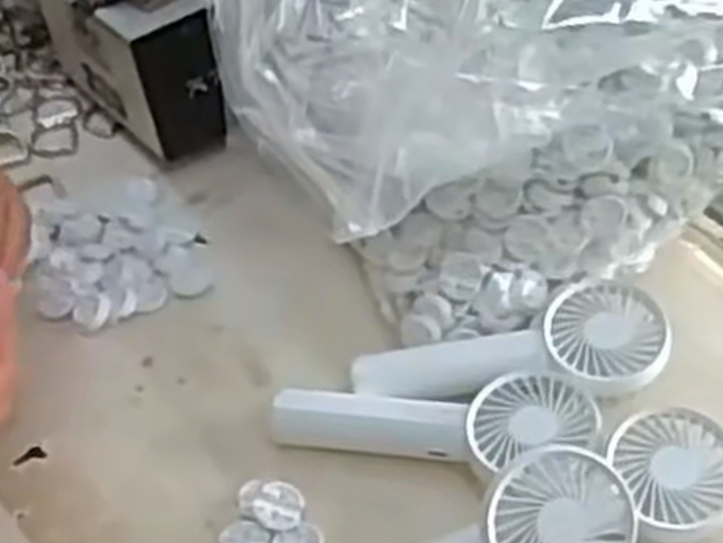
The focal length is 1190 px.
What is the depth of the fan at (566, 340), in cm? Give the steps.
Opposite edges: (355, 360), (671, 352)
Actual size: about 14.4 cm
Size in pixels = sqrt((671 - 355)^2 + (360 - 352)^2) = 316 px
Depth = focal length * actual size / size in pixels = 1190 * 14.4 / 316 = 54.2 cm
